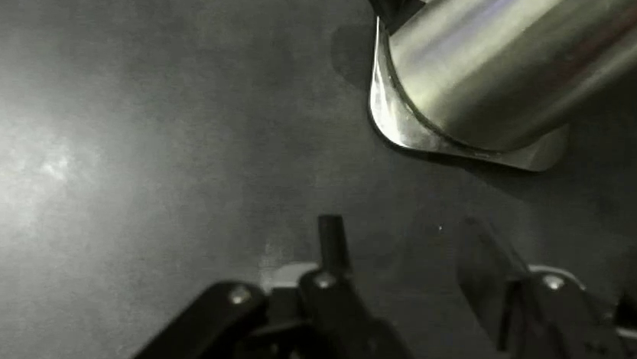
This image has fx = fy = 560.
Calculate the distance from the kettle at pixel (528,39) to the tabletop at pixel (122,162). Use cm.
24.8
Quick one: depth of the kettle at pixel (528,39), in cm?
30.2
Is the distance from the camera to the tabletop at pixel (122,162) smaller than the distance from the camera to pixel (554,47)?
No
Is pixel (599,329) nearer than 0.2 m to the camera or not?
Yes
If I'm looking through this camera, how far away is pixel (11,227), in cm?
32.4
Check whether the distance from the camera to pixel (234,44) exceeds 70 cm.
No
